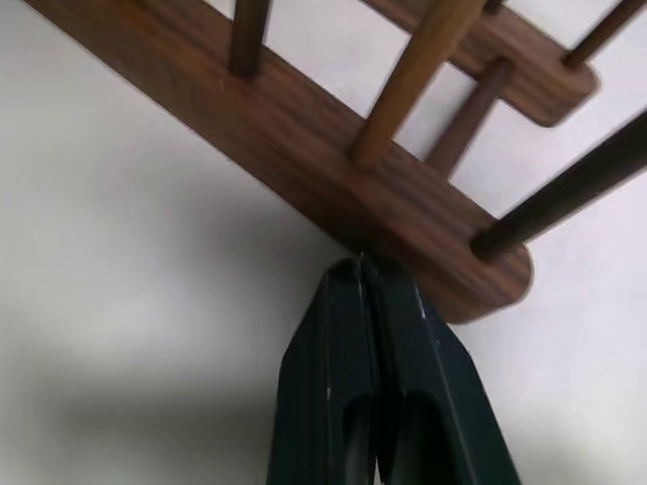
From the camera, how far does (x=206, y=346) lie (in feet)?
0.30

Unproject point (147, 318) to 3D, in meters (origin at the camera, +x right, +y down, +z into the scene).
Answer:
(-0.040, 0.018, 0.093)

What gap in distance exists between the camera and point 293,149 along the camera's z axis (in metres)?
0.10

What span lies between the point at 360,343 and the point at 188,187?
0.224ft

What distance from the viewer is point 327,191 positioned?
0.10 meters

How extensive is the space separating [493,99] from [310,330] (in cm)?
12.2

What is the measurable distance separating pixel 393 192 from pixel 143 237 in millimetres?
63

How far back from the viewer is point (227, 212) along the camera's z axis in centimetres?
10.7

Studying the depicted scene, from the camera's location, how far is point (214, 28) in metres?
0.11

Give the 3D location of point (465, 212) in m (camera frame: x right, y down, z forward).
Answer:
(0.037, -0.007, 0.099)

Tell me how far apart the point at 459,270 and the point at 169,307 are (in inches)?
2.73

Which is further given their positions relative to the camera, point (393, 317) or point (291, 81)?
point (291, 81)

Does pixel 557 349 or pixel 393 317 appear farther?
pixel 557 349

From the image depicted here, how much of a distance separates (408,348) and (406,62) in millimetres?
51

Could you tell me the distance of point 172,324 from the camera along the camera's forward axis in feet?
0.31

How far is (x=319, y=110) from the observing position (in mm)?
104

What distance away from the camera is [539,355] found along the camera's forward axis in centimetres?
10.9

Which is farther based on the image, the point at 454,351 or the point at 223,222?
the point at 223,222

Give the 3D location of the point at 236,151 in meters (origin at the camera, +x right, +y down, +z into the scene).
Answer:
(-0.023, -0.025, 0.111)

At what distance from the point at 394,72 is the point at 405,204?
0.103 ft

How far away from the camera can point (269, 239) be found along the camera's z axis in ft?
0.35
